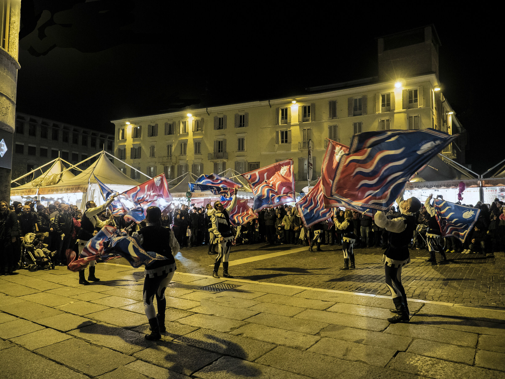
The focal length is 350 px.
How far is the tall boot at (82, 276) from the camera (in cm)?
735.0
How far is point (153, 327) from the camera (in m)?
4.26
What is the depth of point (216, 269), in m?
8.28
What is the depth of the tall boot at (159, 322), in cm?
456.2
